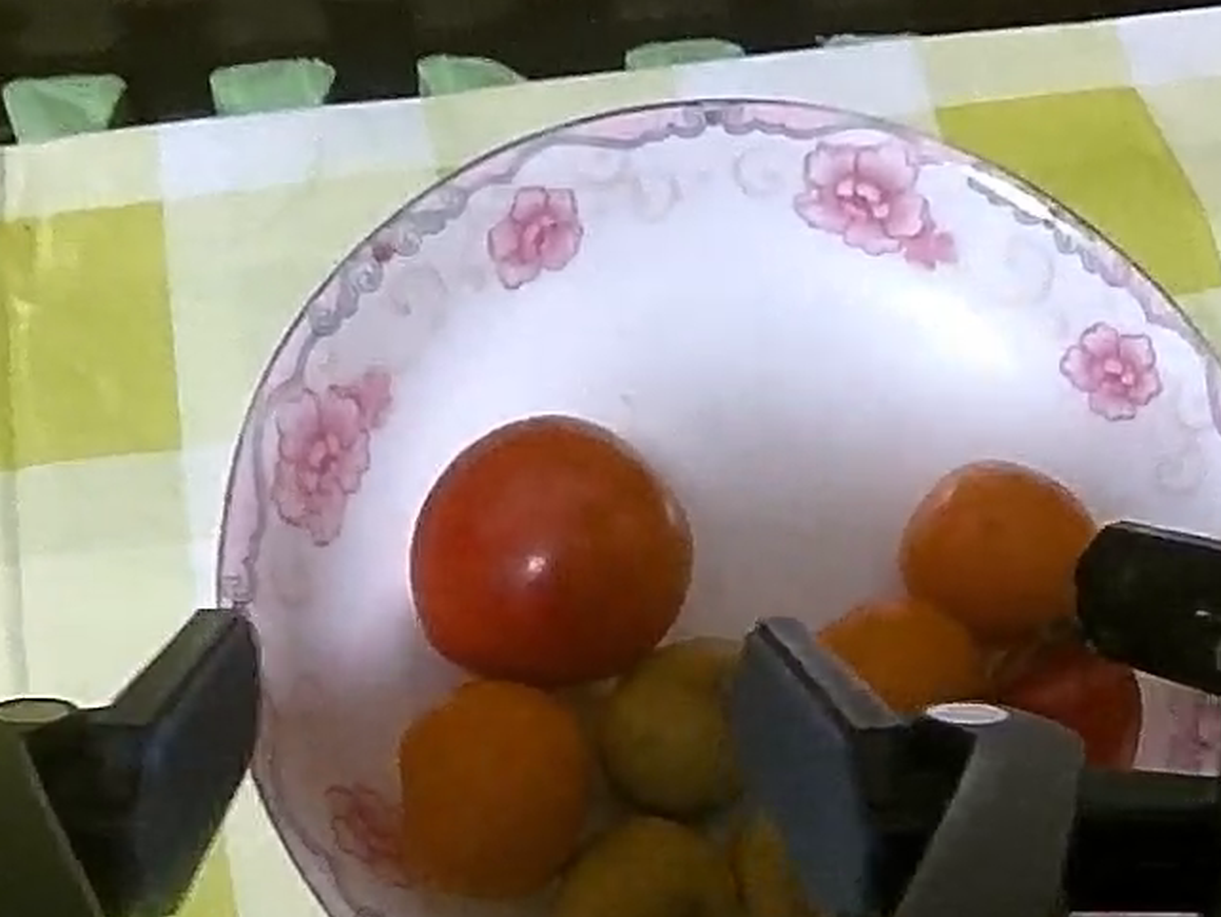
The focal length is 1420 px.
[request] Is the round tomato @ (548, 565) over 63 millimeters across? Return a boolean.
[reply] False
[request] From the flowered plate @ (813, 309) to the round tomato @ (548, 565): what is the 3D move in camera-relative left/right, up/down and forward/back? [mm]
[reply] left by 53, down by 37, back by 64
